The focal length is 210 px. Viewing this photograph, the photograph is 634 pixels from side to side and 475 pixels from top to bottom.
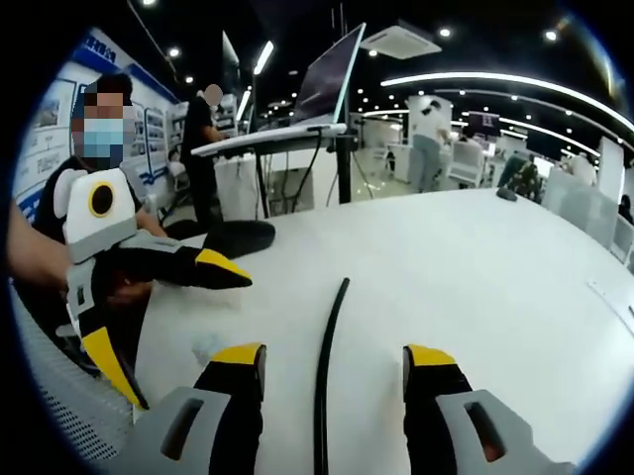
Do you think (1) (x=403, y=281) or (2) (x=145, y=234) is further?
(1) (x=403, y=281)

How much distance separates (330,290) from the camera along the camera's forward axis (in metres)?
0.195

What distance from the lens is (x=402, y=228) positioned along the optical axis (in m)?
0.313

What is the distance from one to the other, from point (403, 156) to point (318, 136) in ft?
13.114

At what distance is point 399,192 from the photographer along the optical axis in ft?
10.649

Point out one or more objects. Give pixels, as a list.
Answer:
- cable [327, 340]

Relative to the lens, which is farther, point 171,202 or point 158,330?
point 171,202

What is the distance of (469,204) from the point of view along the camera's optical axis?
43.2 cm

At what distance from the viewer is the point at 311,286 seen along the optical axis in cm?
20.0

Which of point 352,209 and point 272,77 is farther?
point 272,77

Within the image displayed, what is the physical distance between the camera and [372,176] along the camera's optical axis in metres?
4.176

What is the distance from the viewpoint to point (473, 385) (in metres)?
0.094

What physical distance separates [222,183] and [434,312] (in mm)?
1637

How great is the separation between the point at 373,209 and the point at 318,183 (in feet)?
5.188

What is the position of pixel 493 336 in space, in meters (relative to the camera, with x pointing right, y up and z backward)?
(0.146, -0.079, -0.124)

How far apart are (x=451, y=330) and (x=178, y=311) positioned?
250 millimetres

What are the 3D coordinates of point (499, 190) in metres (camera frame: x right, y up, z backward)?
(0.628, 0.196, -0.540)

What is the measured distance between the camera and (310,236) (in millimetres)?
295
